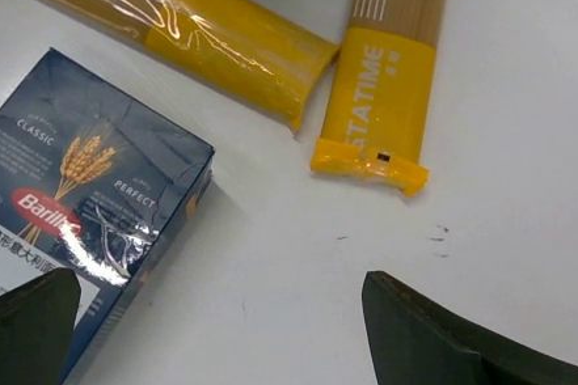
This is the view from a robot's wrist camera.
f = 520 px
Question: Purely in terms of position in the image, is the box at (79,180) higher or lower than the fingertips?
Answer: higher

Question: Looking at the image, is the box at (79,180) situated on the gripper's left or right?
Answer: left

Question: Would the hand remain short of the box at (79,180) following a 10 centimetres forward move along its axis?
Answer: yes

